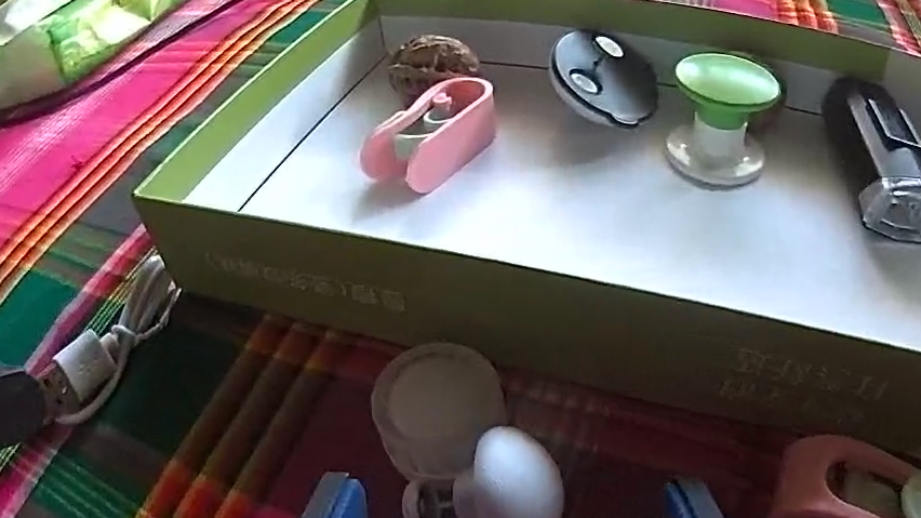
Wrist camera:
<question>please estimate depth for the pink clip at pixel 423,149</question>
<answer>approximately 19.1cm</answer>
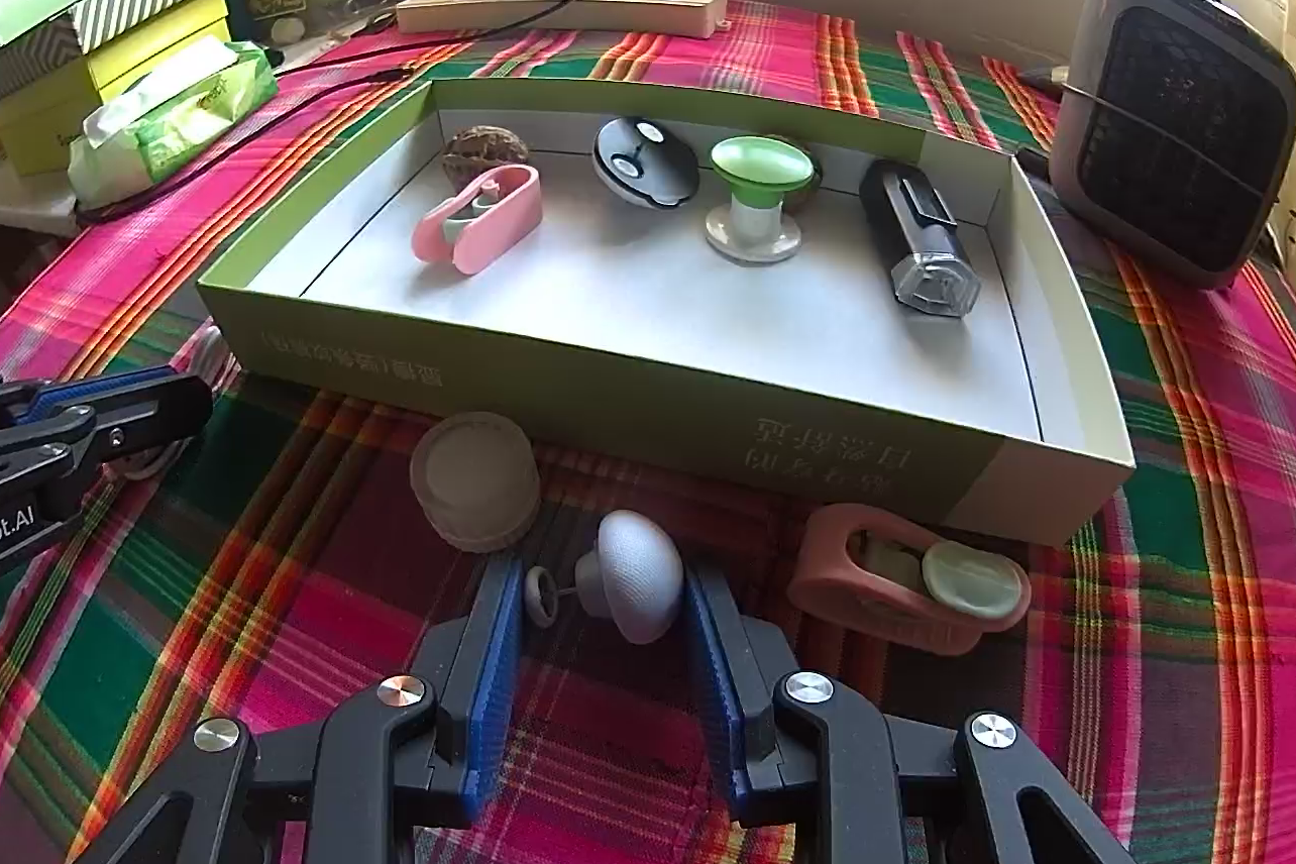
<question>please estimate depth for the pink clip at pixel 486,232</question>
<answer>approximately 19.1cm</answer>
